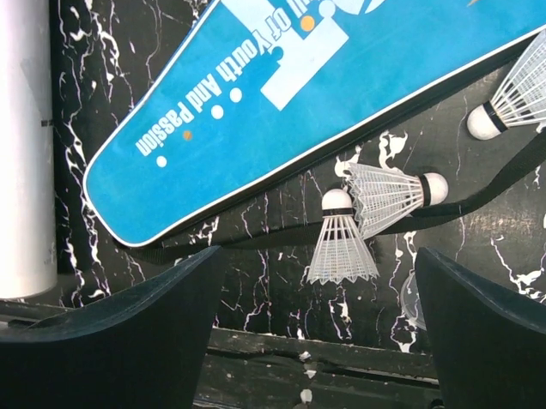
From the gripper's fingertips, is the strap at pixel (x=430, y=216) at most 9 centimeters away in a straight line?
No
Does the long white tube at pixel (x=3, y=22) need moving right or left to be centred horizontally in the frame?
right
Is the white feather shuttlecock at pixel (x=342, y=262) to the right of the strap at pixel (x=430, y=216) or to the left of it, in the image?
left
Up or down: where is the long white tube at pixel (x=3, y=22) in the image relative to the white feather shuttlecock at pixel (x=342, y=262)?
up
